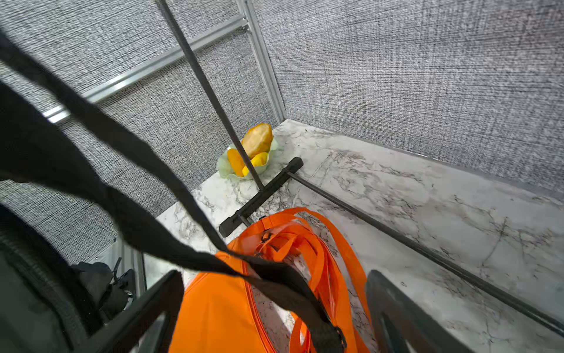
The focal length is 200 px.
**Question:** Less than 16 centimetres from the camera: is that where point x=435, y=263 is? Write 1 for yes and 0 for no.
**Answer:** 0

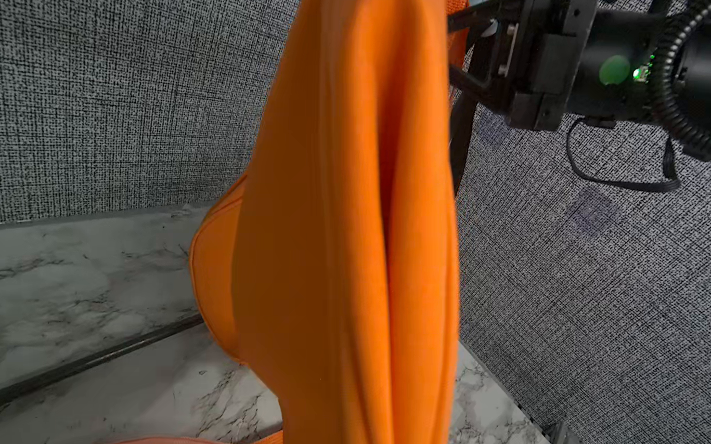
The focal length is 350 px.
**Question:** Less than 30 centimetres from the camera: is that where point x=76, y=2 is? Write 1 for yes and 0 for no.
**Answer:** 0

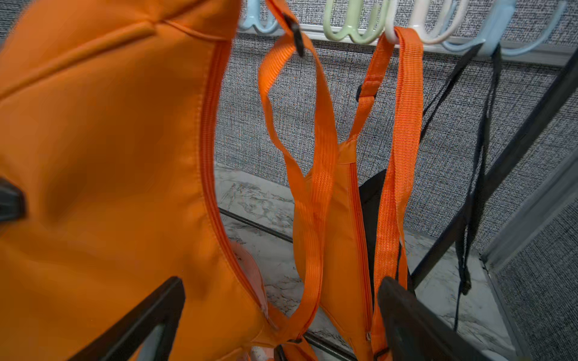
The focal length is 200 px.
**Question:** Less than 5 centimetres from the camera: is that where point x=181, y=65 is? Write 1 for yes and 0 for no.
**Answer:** 0

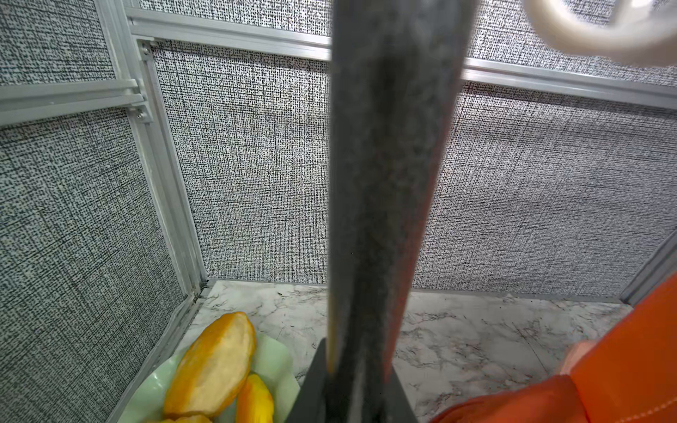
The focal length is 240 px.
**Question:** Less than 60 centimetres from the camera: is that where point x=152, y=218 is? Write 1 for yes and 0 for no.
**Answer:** 1

